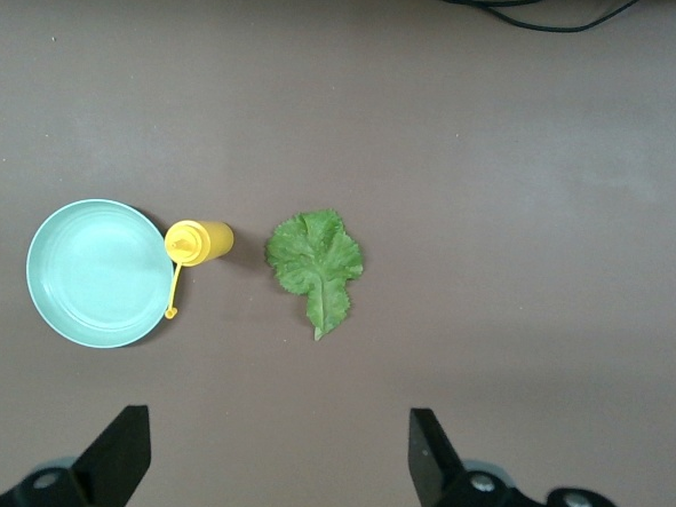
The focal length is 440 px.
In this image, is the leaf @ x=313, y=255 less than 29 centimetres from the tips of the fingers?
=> no
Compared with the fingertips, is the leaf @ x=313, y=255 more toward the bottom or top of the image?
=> top
